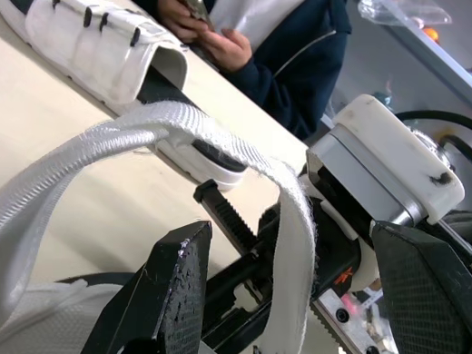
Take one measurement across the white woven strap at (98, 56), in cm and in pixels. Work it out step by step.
Real size ≈ 7.6 cm
Endpoints: (80, 82), (131, 11)
Apparent size = sqrt((131 - 80)^2 + (82 - 11)^2) = 87 px
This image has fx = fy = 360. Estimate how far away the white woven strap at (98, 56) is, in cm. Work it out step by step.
Depth = focal length * real size / apparent size = 360 * 7.6 / 87 = 31.4 cm
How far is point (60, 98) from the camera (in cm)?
28.2
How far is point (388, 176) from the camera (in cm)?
11.2
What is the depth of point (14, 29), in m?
0.303
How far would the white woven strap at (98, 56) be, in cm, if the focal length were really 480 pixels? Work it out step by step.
Depth = focal length * real size / apparent size = 480 * 7.6 / 87 = 41.9 cm
